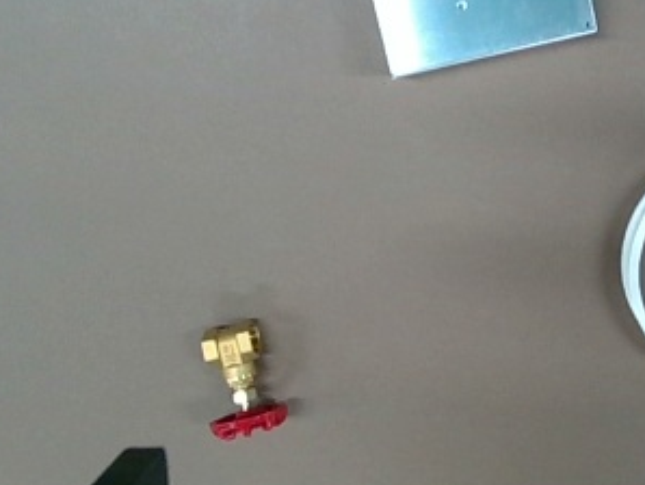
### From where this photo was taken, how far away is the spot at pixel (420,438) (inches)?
24.1 in

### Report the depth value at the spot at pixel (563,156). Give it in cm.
54.7 cm

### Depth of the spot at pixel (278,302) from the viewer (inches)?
23.7 in

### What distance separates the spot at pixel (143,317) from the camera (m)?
0.619 m

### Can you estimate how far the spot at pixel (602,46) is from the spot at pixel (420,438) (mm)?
304 mm

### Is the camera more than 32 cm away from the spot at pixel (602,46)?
yes

